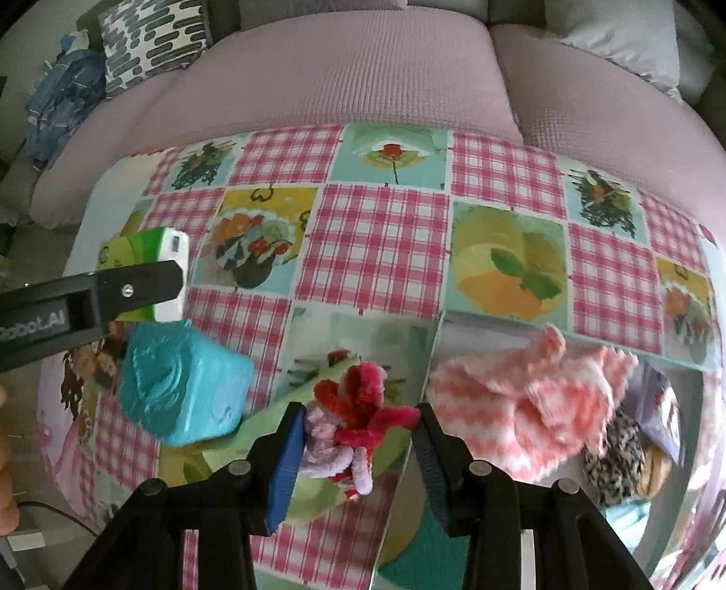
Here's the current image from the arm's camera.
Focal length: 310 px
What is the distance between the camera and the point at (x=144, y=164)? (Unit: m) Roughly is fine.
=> around 0.38m
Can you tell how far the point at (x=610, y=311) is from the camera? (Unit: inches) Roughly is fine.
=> around 8in
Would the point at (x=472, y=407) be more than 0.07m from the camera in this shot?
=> yes
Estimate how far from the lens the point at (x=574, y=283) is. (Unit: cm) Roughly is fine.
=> around 23cm
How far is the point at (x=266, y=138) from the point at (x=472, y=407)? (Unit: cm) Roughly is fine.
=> around 36cm
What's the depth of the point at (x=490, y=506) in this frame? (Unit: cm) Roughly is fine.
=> around 6cm
